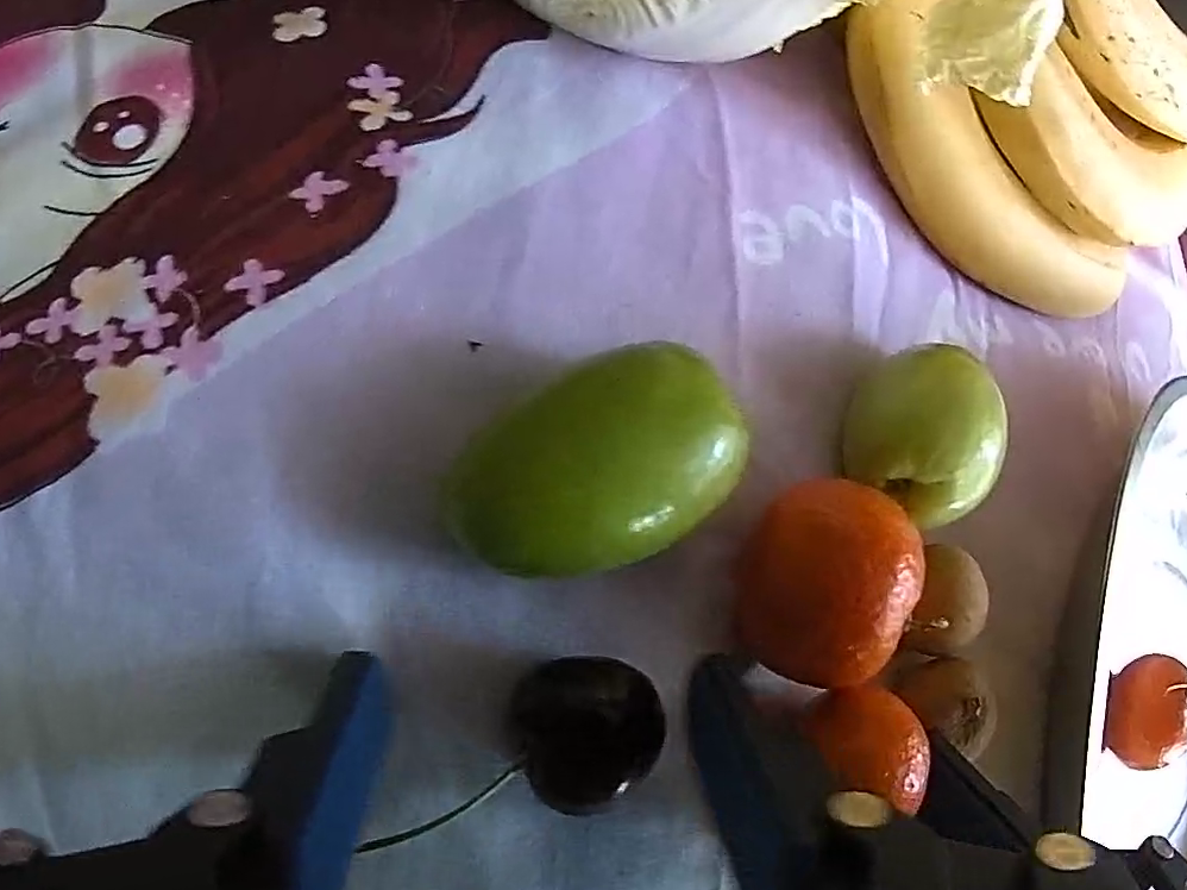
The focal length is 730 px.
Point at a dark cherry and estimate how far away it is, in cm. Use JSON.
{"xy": [583, 716], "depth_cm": 11.1}
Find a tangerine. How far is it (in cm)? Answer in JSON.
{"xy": [828, 577], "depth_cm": 11.7}
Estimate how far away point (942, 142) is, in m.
0.154
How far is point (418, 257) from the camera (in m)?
0.136
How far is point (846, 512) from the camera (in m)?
0.122
